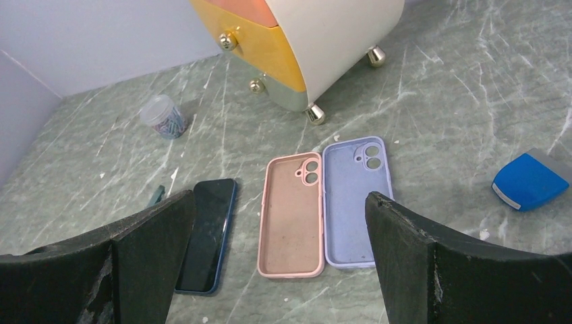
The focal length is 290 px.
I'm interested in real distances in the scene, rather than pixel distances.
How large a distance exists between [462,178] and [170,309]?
0.360m

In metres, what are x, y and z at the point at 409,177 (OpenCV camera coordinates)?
(0.131, 0.019, 0.323)

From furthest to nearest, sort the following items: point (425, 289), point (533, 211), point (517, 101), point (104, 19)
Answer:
1. point (104, 19)
2. point (517, 101)
3. point (533, 211)
4. point (425, 289)

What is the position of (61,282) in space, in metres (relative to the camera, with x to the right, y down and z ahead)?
(-0.050, 0.027, 0.063)

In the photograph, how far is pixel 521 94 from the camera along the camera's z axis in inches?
12.89

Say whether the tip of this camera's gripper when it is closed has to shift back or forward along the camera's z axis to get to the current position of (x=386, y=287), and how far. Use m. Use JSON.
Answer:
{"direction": "back", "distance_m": 0.033}

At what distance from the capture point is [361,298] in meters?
0.279

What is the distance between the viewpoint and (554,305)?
0.047 m

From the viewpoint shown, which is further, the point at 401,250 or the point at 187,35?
the point at 187,35

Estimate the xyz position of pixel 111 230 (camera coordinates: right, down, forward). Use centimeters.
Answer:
(-5.7, 2.2, 9.3)

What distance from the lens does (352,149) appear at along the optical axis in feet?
1.200

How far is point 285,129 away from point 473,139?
0.237 metres

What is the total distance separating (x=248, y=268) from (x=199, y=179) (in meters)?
0.167

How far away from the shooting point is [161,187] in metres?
0.459

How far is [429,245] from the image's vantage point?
81 millimetres

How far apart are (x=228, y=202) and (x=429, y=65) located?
12.90 inches

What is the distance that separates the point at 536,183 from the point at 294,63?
0.245m

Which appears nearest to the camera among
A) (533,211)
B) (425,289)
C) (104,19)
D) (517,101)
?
(425,289)

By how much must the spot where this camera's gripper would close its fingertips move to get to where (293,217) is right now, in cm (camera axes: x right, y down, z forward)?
(0.8, 4.8, 19.8)

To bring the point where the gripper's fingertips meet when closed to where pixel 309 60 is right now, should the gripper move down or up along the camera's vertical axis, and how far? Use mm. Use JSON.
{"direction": "up", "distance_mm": 118}

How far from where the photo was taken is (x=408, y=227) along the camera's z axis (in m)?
0.095

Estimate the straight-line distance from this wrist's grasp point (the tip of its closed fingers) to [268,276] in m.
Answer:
0.195

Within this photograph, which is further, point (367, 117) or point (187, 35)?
point (187, 35)

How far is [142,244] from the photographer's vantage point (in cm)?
9.8

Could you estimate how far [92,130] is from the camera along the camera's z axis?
635mm

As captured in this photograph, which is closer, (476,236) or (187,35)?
(476,236)

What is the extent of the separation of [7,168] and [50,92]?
0.232 meters
